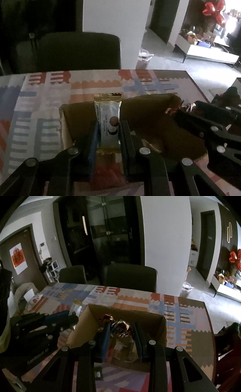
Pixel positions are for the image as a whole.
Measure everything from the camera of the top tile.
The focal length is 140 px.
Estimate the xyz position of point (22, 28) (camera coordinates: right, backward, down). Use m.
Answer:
(-0.946, -0.971, -0.664)

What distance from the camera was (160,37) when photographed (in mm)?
2867

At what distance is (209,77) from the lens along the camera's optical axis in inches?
81.22

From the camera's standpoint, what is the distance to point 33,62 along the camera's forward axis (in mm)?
1302

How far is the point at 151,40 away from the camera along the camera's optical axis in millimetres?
2654

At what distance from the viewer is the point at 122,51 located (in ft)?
4.527

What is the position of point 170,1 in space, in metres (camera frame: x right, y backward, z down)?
(1.096, -2.256, -1.966)

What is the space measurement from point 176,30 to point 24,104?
2626 millimetres

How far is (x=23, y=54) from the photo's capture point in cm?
118.5

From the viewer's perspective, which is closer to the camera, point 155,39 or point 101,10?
point 101,10

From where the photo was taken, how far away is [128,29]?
120.6cm

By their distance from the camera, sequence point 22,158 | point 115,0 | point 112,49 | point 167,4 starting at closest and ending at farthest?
point 22,158 < point 112,49 < point 115,0 < point 167,4

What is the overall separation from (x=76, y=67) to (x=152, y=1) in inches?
127.71

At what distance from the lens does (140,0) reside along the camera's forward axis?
3.281ft

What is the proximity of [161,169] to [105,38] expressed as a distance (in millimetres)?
562

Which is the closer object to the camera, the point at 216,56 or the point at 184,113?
the point at 184,113

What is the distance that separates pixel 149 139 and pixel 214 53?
2.717 metres
